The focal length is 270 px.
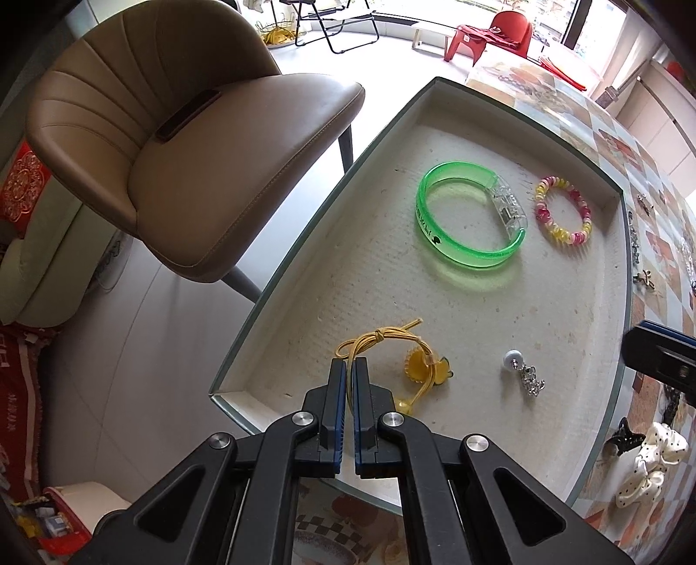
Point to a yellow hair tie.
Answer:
[392, 343]

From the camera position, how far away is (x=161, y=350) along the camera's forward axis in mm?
724

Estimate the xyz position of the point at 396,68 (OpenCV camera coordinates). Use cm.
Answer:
(25.3, -129.7, 109.3)

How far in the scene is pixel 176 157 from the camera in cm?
36.3

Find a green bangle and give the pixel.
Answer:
(466, 257)

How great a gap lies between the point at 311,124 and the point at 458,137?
10.98 inches

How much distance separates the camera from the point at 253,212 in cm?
33.5

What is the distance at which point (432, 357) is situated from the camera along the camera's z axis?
0.128 meters

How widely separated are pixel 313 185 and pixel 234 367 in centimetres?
84.4

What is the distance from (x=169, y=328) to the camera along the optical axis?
0.742 meters

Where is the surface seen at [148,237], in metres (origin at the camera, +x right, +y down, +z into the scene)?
(-0.318, -0.094, 0.327)

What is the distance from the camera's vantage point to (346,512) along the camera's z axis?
11.5 cm

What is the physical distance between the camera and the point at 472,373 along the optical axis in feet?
0.443

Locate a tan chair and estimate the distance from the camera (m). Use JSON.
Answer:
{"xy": [174, 144], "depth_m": 0.377}

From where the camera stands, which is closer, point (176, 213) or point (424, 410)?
point (424, 410)

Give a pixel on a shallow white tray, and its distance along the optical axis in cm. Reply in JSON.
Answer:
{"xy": [305, 244], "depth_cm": 12.8}

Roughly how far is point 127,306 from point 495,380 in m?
1.132

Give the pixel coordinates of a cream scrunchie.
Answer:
[653, 465]

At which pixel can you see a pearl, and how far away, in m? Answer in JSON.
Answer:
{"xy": [524, 372], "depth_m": 0.130}

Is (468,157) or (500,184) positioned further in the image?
(468,157)

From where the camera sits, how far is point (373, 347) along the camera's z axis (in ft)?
0.461

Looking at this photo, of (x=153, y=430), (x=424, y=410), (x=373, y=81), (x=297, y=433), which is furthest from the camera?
(x=373, y=81)

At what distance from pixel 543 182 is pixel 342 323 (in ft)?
0.632
